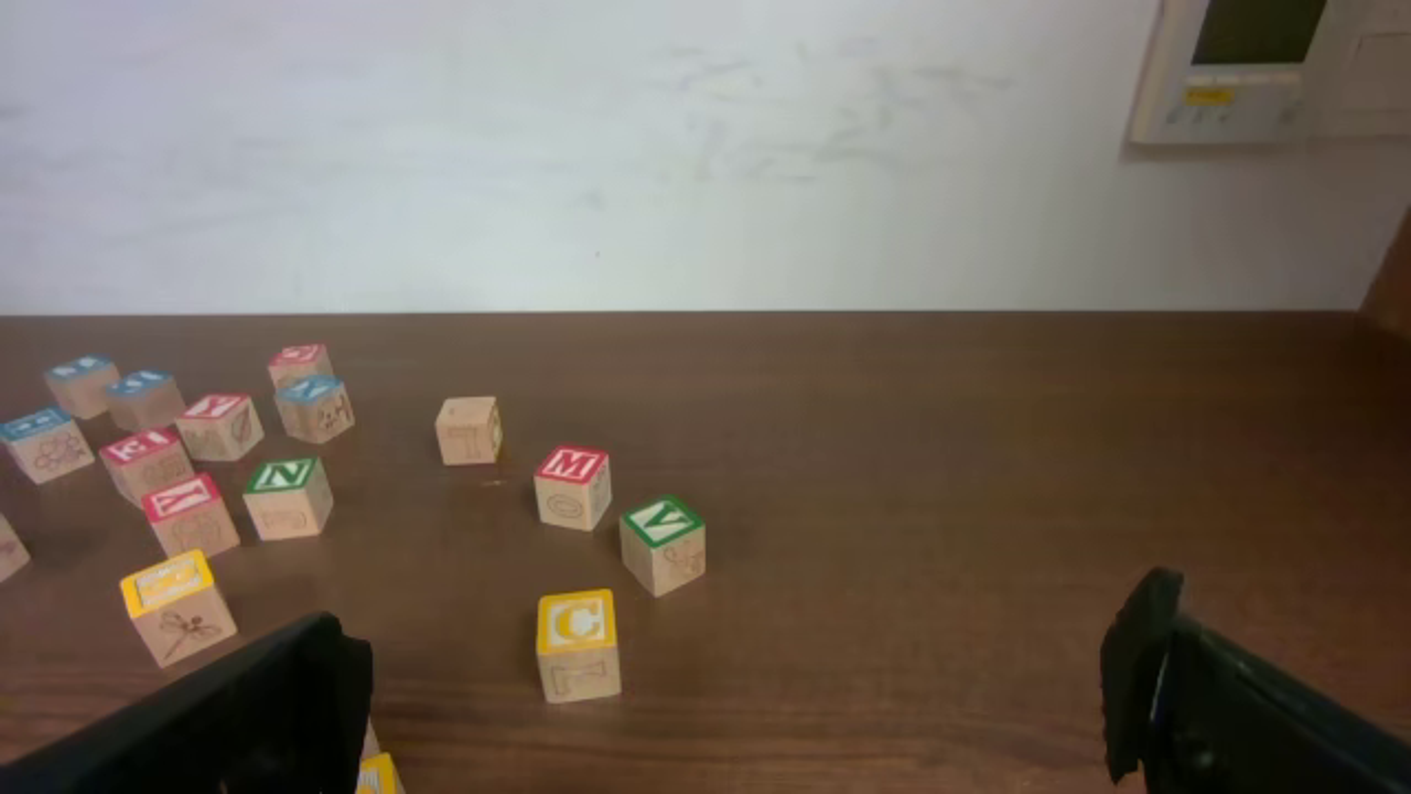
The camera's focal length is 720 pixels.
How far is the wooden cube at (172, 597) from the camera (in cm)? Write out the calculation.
True size ≈ 4.1 cm
Edge pixels: (158, 565), (196, 652)
Size in the image = √((196 - 158)² + (652 - 565)²) = 95 px
Distance from the camera = focal length × true size / size in the image = 720 × 4.1 / 95 = 31.1 cm
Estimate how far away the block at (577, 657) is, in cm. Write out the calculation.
True size ≈ 4.0 cm
Edge pixels: (571, 595), (582, 698)
Size in the image = √((582 - 571)² + (698 - 595)²) = 104 px
Distance from the camera = focal length × true size / size in the image = 720 × 4.0 / 104 = 27.7 cm
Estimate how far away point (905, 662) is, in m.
0.30
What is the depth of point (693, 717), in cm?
28.0
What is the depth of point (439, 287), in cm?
62.0
